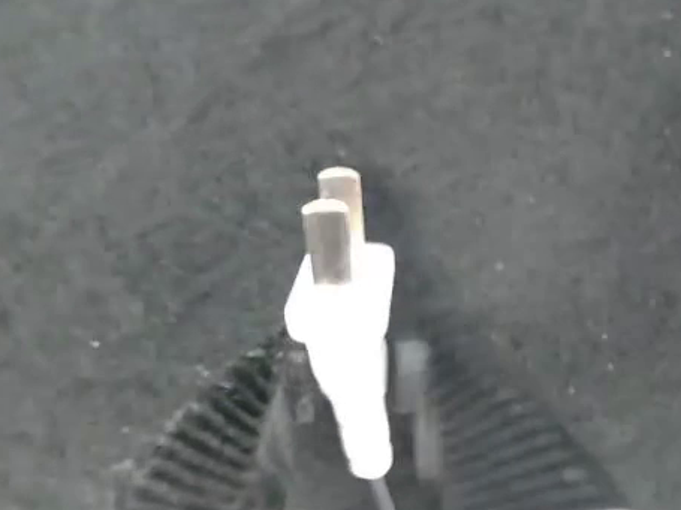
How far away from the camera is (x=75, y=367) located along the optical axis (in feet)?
0.391

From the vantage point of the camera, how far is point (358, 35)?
0.103 m

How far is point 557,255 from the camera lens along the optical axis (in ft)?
0.391

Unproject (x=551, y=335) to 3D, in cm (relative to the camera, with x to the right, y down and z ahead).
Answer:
(3.9, 1.5, 12.5)

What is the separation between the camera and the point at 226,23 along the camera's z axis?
0.101 metres

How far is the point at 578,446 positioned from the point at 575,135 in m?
0.051

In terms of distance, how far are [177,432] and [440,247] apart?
0.052 m

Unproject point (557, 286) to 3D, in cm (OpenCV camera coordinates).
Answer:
(3.9, 0.6, 12.1)

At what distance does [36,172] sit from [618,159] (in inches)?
3.70

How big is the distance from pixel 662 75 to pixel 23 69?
0.099 metres

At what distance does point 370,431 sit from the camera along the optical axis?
0.367 ft

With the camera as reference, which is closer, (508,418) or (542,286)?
(508,418)

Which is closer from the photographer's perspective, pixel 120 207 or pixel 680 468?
pixel 120 207

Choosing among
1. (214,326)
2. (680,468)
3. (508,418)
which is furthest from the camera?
(680,468)

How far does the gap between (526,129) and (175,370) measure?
73 millimetres

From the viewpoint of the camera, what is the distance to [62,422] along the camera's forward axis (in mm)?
123

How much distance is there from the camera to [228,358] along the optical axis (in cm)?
12.1

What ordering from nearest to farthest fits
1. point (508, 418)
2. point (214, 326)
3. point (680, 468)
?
point (508, 418)
point (214, 326)
point (680, 468)

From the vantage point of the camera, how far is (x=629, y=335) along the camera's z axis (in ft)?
0.415

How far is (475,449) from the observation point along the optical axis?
3.62 inches

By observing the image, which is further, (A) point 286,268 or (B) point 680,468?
(B) point 680,468

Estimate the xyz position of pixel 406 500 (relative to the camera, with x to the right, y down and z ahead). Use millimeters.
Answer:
(13, 48, 134)
